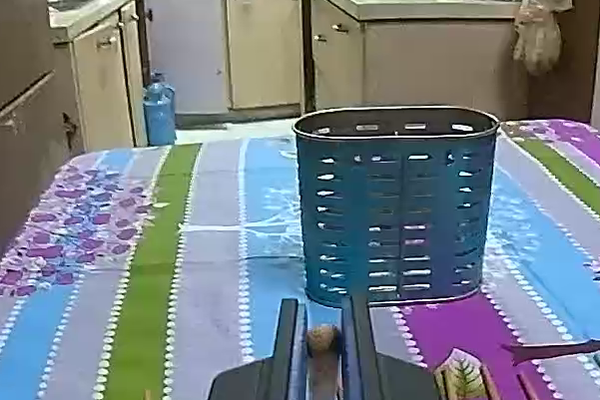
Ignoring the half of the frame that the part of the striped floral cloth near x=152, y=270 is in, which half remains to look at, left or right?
right
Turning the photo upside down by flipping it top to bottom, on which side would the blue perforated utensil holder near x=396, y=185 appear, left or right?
right
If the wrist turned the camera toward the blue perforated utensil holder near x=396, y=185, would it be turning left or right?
right
